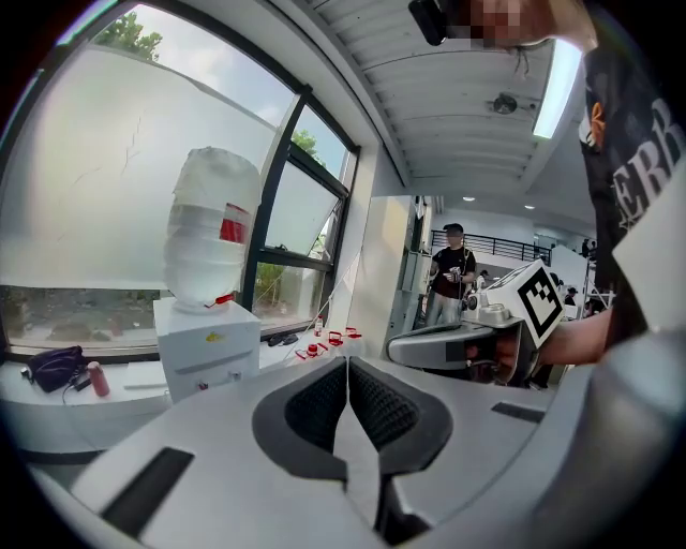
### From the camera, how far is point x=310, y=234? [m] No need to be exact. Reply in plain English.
Seen from the camera, point x=310, y=234 lies at a depth of 1.50 metres.

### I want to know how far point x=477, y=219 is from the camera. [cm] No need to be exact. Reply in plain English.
The z-distance from the camera to point x=477, y=219 is 580 centimetres.

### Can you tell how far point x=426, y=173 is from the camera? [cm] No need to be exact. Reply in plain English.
The camera is separated from point x=426, y=173 by 233 centimetres.

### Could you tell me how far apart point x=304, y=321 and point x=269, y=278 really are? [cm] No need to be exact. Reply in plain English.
The distance separating point x=304, y=321 and point x=269, y=278 is roughly 66 centimetres.

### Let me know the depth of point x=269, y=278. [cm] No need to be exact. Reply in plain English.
The estimated depth of point x=269, y=278 from the camera is 126 centimetres.

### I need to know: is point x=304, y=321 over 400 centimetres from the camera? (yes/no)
no

